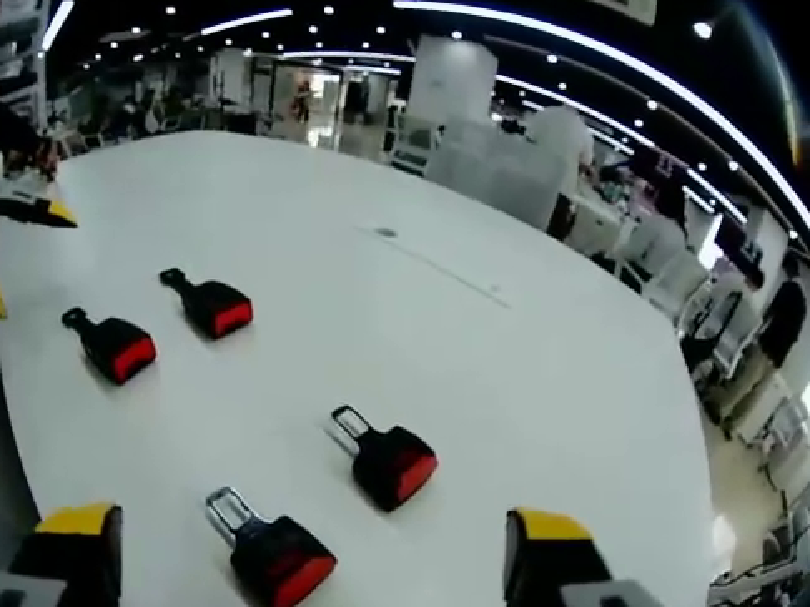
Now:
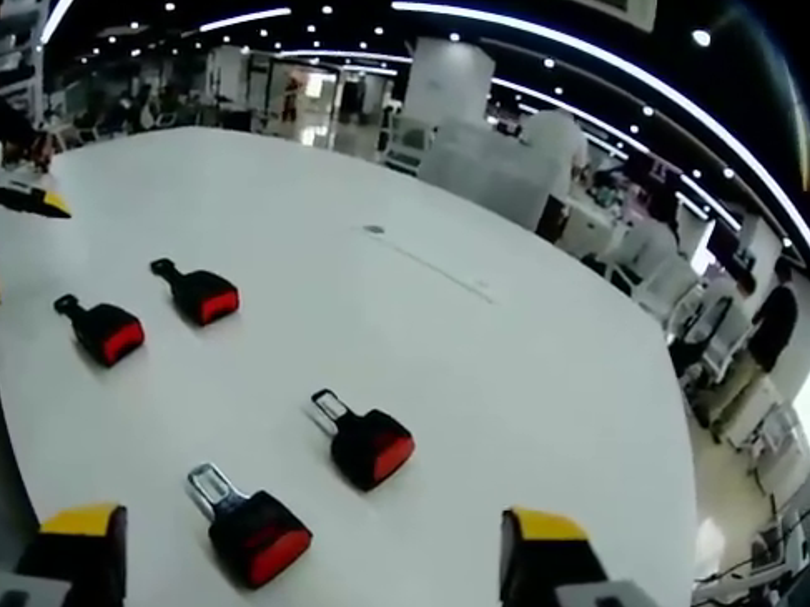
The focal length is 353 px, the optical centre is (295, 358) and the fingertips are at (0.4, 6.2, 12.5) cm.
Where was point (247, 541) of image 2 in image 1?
[270, 569]
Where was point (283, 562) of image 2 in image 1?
[307, 588]
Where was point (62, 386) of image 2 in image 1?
[72, 405]
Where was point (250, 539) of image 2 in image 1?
[273, 566]
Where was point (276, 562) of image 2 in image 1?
[300, 589]
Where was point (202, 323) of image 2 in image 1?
[214, 336]
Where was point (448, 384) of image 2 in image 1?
[466, 395]
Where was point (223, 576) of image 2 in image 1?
[245, 602]
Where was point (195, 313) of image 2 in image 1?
[208, 326]
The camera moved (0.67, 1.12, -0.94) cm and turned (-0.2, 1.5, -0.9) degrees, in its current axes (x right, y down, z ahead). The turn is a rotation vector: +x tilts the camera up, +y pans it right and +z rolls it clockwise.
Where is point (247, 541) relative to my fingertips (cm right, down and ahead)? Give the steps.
Match in image 1: (270, 569)
Lens distortion: too large to triangulate
Estimated depth ≈ 17.5 cm
Right of the camera ≈ -2.7 cm
Down from the camera ≈ 10.1 cm
From the fingertips = (right, down, depth) - fingertips = (-2.7, 10.1, 17.5) - (0.4, 6.2, 12.5) = (-3.1, 3.9, 5.0) cm
Would closing now pinch that exact spot? no
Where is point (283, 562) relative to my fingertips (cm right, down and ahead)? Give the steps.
Match in image 1: (307, 588)
Lens distortion: too large to triangulate
Estimated depth ≈ 17.9 cm
Right of the camera ≈ -0.7 cm
Down from the camera ≈ 11.8 cm
From the fingertips = (right, down, depth) - fingertips = (-0.7, 11.8, 17.9) - (0.4, 6.2, 12.5) = (-1.1, 5.6, 5.4) cm
Would closing now pinch that exact spot? no
